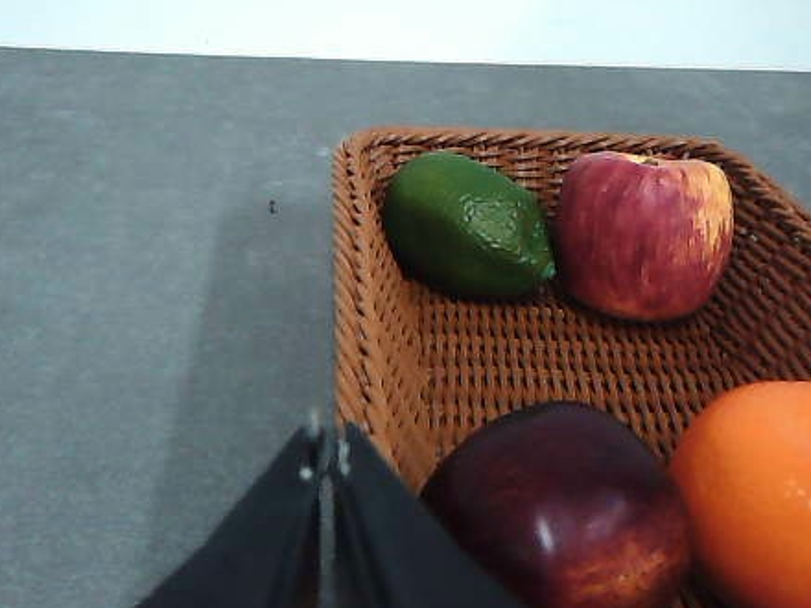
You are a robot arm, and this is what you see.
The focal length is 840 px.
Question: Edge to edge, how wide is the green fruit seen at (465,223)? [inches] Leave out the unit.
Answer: 3.3

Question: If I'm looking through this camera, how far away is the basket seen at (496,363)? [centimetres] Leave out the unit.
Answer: 34.0

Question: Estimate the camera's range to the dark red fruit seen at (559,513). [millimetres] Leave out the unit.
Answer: 199

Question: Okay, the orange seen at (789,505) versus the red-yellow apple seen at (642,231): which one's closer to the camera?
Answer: orange

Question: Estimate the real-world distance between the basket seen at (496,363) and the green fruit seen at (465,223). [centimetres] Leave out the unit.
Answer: 6.0

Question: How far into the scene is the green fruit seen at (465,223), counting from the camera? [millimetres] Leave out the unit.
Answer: 353

